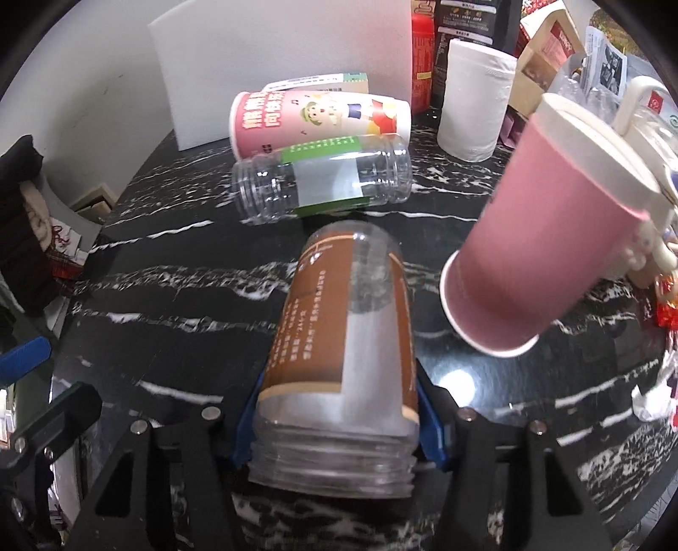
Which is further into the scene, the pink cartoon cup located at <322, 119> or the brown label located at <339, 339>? pink cartoon cup
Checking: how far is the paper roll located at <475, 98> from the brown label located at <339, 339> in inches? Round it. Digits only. 10
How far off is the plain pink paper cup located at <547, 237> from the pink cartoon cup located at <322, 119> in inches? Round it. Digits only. 8
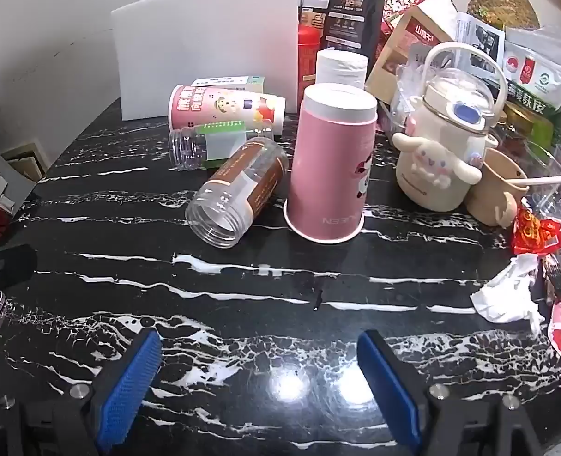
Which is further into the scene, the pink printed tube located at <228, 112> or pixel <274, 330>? pink printed tube located at <228, 112>
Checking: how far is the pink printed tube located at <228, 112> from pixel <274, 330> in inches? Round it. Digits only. 12
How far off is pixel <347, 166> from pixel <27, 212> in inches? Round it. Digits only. 18
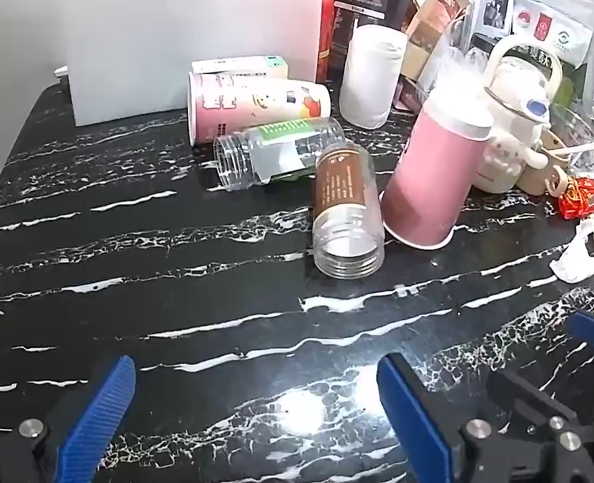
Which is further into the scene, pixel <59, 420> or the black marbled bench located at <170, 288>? black marbled bench located at <170, 288>
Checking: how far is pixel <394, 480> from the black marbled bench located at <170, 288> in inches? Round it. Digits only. 9
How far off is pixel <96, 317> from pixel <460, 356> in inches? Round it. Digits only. 12
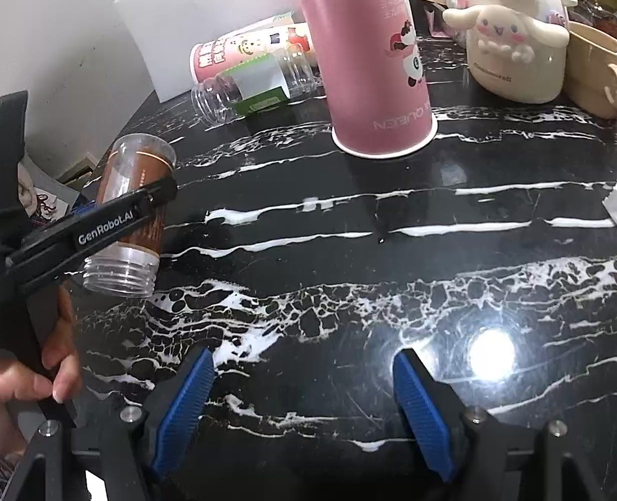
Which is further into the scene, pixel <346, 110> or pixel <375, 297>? pixel <346, 110>
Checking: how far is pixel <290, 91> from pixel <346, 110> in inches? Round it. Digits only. 5
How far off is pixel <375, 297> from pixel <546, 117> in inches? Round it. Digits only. 9
